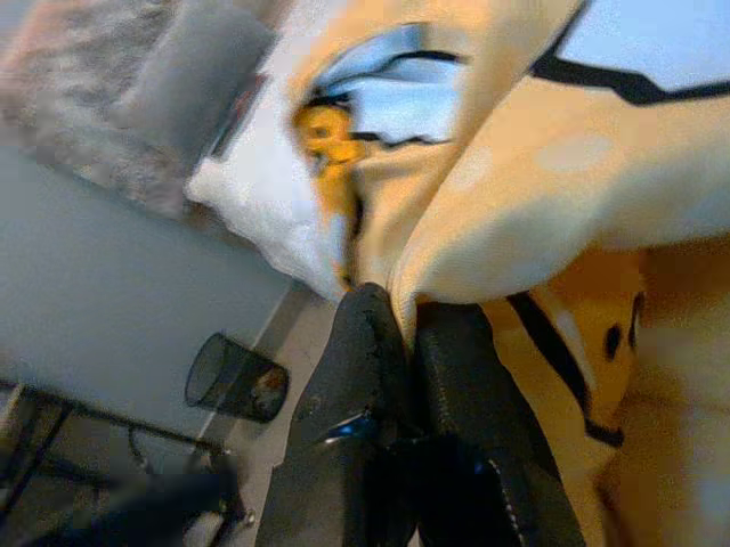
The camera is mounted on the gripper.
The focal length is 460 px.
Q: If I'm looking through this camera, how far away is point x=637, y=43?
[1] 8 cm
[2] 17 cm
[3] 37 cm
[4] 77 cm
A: 1
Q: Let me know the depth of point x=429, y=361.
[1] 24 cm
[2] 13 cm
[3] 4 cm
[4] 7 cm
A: 4
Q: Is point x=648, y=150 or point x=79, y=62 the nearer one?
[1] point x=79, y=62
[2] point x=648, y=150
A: 2
